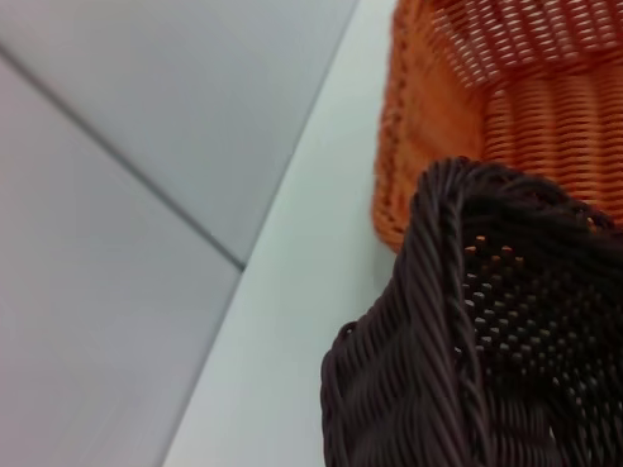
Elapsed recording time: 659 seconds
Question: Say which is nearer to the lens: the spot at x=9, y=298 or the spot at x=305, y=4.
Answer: The spot at x=9, y=298

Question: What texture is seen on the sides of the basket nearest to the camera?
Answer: A woven texture

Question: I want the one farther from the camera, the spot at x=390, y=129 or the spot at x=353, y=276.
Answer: The spot at x=353, y=276

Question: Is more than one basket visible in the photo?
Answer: Yes

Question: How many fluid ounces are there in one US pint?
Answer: There are 16 US fluid ounces in one US pint.

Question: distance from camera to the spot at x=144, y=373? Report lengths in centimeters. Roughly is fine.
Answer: 48 cm

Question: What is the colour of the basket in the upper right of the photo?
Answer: Orange

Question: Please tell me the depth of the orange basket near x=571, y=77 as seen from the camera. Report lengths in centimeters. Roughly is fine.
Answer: 48 cm

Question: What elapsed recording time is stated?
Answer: 659 seconds

